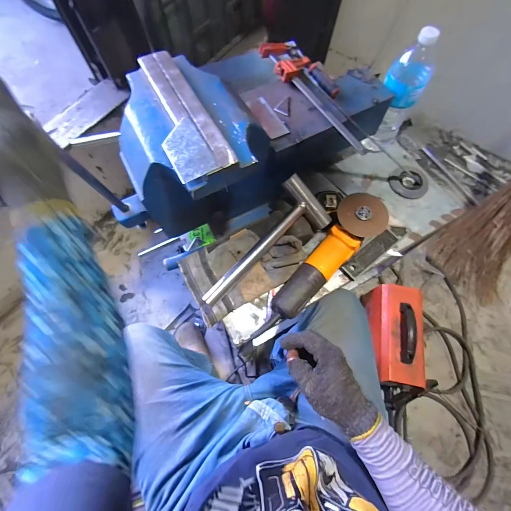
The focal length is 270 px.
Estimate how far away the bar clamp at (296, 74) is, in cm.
49.4
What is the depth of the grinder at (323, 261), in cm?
51.2
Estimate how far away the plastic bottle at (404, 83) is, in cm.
58.5
